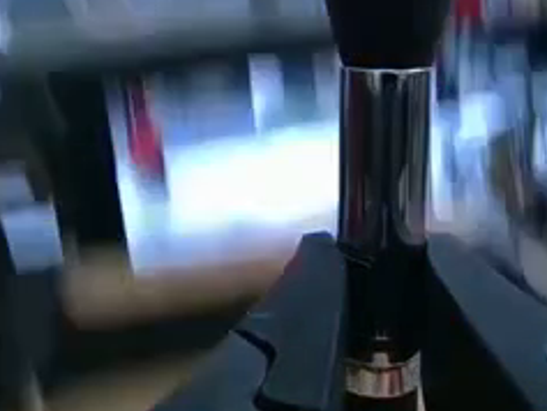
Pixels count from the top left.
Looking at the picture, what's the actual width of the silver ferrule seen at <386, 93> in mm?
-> 11 mm
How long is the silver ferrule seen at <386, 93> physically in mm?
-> 23 mm
